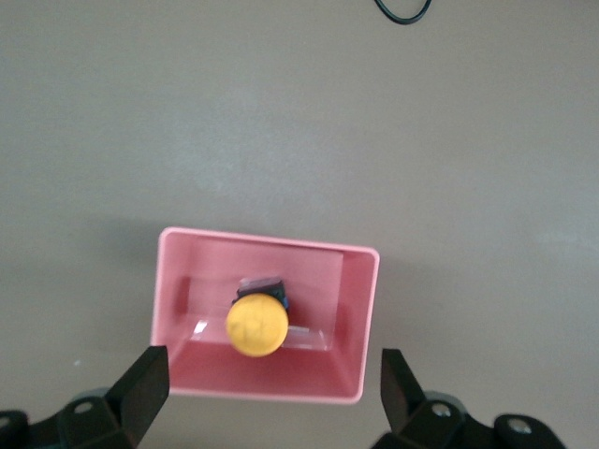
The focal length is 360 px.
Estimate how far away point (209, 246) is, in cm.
30.2
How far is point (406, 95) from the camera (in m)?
0.313
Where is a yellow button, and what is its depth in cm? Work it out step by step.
Pixel: (256, 318)
Edges: (226, 325), (287, 325)
Span in pixels = 287 − 226 = 61 px
Physical span ≈ 3.8 cm
Distance from the camera = focal length × physical span ÷ span in pixels = 360 × 3.8 ÷ 61 = 22.4 cm
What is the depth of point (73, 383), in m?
0.297
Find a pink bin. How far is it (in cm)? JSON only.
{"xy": [316, 367], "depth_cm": 29.4}
